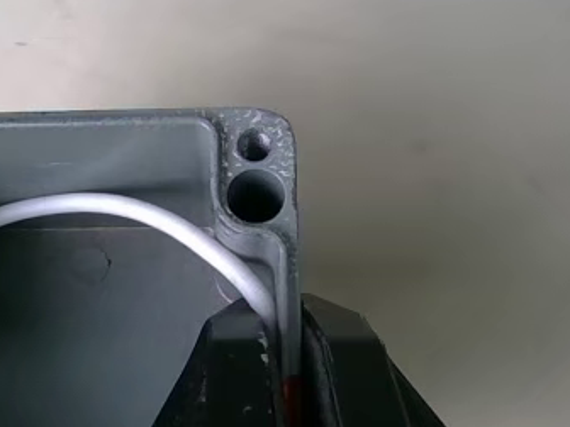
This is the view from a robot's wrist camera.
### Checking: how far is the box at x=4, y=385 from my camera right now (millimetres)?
102 millimetres

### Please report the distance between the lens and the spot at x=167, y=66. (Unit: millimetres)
170 millimetres

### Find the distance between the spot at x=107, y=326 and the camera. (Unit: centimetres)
10.6 centimetres

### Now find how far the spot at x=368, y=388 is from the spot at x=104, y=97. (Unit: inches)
4.7 inches

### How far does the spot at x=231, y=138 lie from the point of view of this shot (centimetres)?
8.8 centimetres

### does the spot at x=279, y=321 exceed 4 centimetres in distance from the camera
yes

